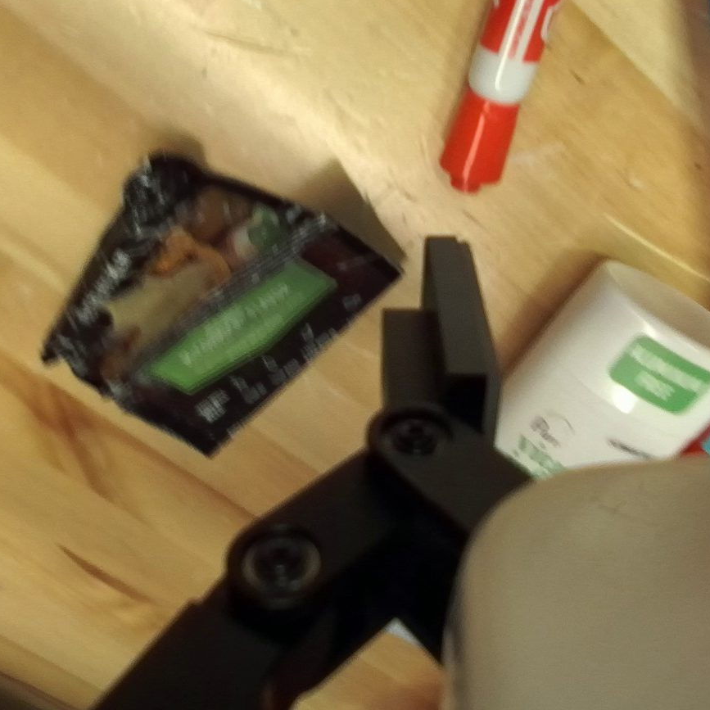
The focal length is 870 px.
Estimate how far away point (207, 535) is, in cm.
34.3
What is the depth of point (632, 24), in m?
0.231
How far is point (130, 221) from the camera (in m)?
0.250
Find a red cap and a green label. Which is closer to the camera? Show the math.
Red cap: pixel (486, 119), depth ≈ 23.0 cm
Green label: pixel (246, 327), depth ≈ 27.6 cm
Compare the depths: 23.0 < 27.6
Closer to the camera: red cap
